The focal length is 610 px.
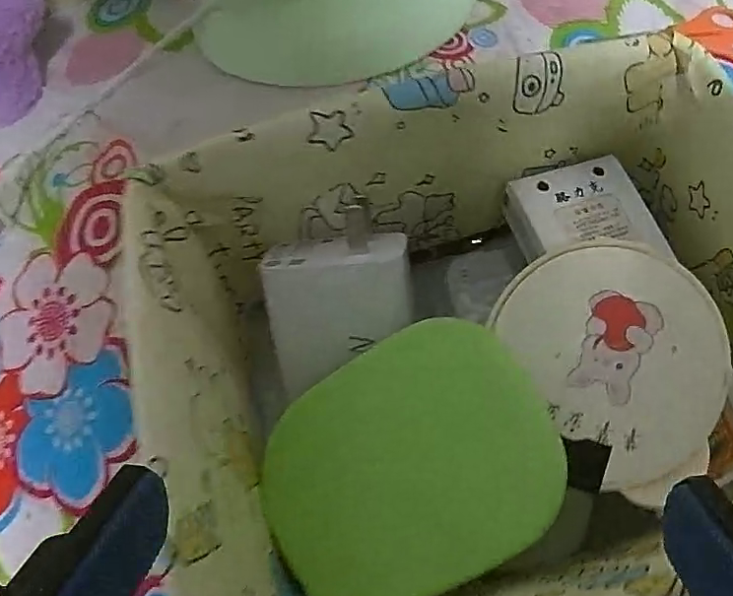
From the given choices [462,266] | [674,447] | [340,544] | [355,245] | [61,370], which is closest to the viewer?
[674,447]

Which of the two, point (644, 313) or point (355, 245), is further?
point (355, 245)

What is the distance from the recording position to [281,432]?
188 millimetres

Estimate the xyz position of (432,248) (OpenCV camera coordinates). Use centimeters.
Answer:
(2.6, -1.9, 23.5)

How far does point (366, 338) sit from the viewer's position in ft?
0.637

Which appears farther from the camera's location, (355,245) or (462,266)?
(462,266)

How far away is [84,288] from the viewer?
272 millimetres

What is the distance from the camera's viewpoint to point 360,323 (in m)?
0.193

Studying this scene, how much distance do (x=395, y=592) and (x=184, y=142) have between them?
244 mm

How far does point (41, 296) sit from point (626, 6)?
0.374 meters

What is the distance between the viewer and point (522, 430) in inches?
6.14

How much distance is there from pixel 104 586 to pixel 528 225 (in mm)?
163

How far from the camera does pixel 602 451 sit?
15.4cm

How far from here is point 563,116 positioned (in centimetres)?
18.8

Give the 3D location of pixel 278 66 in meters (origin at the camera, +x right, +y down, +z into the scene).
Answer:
(-0.049, -0.126, 0.311)

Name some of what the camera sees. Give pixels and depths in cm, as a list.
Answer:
- green rounded case (406, 480): 16.5 cm
- white labelled box (578, 214): 19.4 cm
- white plug charger (337, 302): 19.1 cm
- cartoon (613, 362): 16.1 cm

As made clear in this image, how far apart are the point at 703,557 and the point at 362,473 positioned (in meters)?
0.106

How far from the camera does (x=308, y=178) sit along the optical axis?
0.185 metres
